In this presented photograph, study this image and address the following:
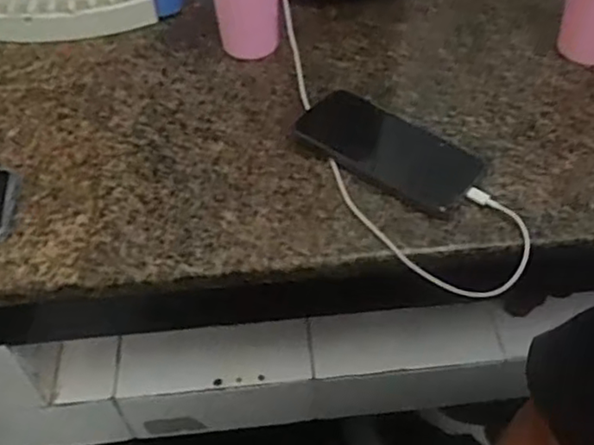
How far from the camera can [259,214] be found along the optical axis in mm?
572

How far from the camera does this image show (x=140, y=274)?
1.761 feet

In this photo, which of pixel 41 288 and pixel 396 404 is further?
pixel 396 404

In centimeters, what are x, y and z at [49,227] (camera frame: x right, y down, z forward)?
(-20.4, 0.4, 57.1)

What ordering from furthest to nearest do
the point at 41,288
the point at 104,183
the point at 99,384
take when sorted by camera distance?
the point at 99,384 → the point at 104,183 → the point at 41,288

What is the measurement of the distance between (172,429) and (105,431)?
7.3 centimetres

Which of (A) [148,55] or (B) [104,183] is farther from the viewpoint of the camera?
(A) [148,55]

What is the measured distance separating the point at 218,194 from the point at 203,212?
2.4 centimetres

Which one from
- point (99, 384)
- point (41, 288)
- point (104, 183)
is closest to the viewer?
point (41, 288)

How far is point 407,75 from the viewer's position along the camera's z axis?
68.8 centimetres

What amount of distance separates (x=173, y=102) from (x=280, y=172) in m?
0.15

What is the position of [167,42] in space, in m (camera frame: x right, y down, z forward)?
(-0.140, -0.194, 0.737)

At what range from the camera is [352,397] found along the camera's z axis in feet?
2.35

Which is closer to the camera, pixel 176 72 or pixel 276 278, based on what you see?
pixel 276 278

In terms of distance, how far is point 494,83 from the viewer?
0.67 metres

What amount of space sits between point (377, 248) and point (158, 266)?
17.4cm

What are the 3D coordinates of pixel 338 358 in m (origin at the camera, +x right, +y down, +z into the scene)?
(0.043, 0.143, 0.711)

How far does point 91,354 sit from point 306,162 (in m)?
0.30

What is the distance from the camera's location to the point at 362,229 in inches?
21.75

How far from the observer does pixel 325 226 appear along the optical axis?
0.56 meters

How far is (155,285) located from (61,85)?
0.908 feet

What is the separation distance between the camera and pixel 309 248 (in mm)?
544

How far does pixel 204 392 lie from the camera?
2.276ft
